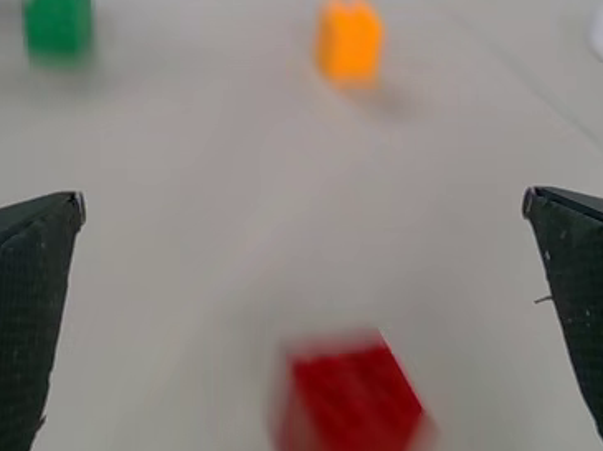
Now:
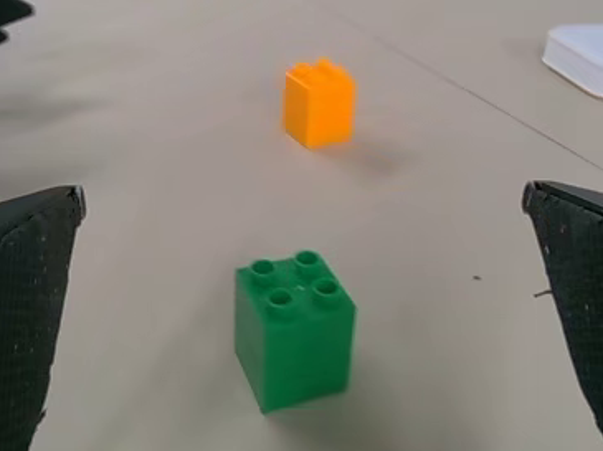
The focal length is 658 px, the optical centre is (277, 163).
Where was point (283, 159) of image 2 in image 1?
[303, 87]
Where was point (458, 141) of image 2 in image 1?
[474, 100]
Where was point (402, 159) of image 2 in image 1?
[414, 106]
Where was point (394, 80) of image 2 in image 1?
[434, 35]
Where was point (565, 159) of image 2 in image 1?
[573, 134]
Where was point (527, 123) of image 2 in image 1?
[549, 96]
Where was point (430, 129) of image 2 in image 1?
[451, 85]
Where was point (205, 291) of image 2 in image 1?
[198, 181]
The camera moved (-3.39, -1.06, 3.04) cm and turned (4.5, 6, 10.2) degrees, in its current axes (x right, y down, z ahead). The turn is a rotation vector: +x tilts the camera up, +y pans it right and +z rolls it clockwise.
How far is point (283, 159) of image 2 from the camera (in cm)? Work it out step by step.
Same point in image 1: (303, 87)
Lens distortion: small
Without the rotation = (303, 87) rotated by (-4.5, -6, -10.2) degrees = (225, 141)
Parallax in x = 225 - 283 = -58 px
Pixels from centre = 225 - 277 = -52 px
Depth = (focal length * move right - pixels from centre * move ahead) / parallax = (658 * (-3.39) - (-52) * 3.04) / (-58) = (-2230.62 - (-158.08)) / (-58) = -2072.54 / (-58) = 35.7 cm
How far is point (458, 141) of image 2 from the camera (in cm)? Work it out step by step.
Same point in image 1: (474, 100)
Lens distortion: small
Without the rotation = (474, 100) rotated by (-4.5, -6, -10.2) degrees = (391, 126)
Parallax in x = 391 - 458 = -67 px
Pixels from centre = 391 - 277 = 114 px
Depth = (focal length * move right - pixels from centre * move ahead) / parallax = (658 * (-3.39) - 114 * 3.04) / (-67) = (-2230.62 - 346.56) / (-67) = -2577.18 / (-67) = 38.5 cm
